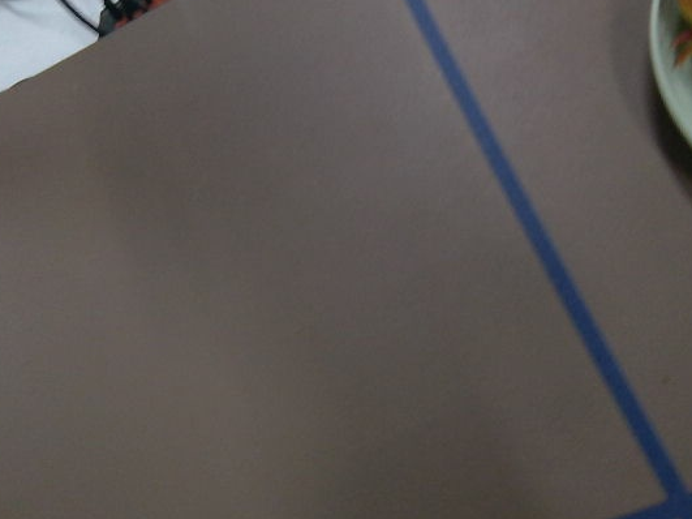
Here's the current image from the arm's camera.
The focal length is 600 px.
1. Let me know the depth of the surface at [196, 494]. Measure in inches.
14.0
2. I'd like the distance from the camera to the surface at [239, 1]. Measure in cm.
39.4
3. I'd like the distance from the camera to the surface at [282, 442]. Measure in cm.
34.4
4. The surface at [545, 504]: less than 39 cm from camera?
Yes.
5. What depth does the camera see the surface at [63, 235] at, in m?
0.408
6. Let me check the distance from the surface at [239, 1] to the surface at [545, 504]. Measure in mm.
350
